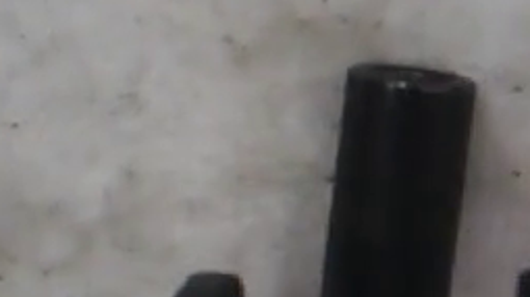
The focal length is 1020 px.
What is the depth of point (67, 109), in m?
0.145
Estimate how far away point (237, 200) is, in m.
0.147
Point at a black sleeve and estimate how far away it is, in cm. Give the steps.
Position in the image: (400, 198)
Edges: (333, 192), (459, 207)
Span in pixels = sqrt((459 - 333)**2 + (207 - 192)**2) = 127 px
True span ~ 1.7 cm
Depth = focal length * true span / span in pixels = 1020 * 1.7 / 127 = 13.7 cm
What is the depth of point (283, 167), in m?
0.147
